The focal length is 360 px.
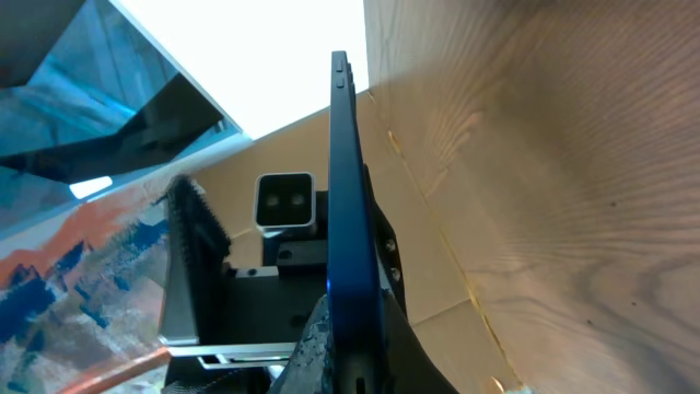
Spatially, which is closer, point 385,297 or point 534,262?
point 385,297

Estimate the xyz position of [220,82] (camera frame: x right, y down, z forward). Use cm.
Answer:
(-25.4, -22.6, 71.0)

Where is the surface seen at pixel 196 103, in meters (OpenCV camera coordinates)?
(-0.345, -0.210, 0.810)

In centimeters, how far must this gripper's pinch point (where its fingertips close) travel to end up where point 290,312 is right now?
9.5

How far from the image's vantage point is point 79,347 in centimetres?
87.4

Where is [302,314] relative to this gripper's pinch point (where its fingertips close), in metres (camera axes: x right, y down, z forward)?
(-0.022, 0.026, 0.085)

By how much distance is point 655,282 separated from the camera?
0.259 meters

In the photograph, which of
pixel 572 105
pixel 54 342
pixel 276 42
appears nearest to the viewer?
pixel 572 105

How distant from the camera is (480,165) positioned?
47.2 centimetres

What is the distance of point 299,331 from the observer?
0.561 feet

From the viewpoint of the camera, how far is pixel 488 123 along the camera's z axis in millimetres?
400

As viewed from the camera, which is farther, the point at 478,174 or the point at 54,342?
the point at 54,342

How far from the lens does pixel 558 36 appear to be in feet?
0.800

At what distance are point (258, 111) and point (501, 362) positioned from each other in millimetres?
824

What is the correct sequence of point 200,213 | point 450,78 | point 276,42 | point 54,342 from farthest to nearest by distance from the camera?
1. point 54,342
2. point 276,42
3. point 450,78
4. point 200,213

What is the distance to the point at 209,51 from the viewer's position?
62.6 centimetres

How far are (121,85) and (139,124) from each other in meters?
0.130

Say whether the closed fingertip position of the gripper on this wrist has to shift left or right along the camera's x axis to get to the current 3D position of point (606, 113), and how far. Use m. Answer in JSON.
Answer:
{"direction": "right", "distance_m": 0.173}

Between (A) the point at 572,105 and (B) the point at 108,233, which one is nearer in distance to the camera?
(A) the point at 572,105

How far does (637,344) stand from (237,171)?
0.832m

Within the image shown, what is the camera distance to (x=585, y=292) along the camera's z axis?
35.9 cm

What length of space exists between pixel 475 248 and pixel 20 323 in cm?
112.4

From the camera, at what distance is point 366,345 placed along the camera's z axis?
7.0 cm

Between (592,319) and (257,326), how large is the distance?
36.3 centimetres

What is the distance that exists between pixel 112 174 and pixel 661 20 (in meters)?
1.102

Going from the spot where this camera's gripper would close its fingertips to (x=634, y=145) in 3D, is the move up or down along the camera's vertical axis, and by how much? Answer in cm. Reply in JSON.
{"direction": "up", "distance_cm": 6.7}

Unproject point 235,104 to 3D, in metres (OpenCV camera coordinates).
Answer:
(-0.249, -0.203, 0.793)
